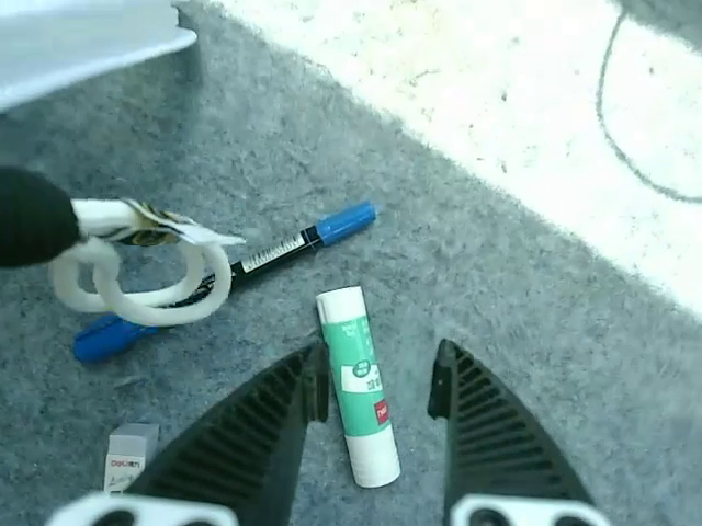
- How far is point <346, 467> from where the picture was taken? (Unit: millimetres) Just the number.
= 220
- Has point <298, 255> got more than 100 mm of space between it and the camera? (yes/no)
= yes
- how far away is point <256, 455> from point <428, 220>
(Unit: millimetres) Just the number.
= 149
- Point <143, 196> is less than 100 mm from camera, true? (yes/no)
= no
